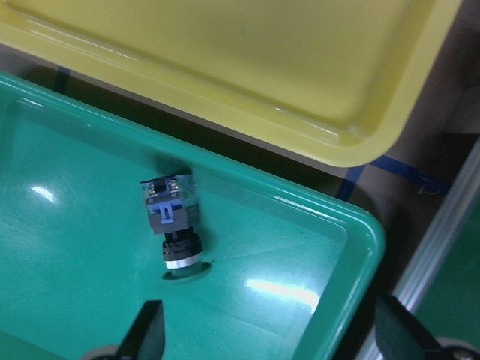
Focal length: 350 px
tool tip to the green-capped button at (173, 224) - 107 mm
